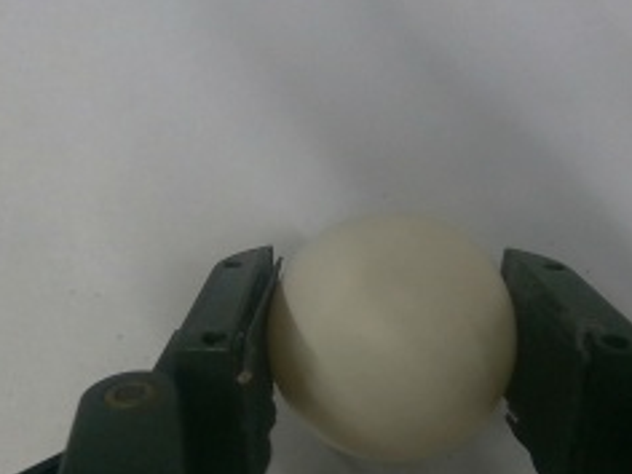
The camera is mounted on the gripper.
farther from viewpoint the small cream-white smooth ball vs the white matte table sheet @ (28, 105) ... white matte table sheet
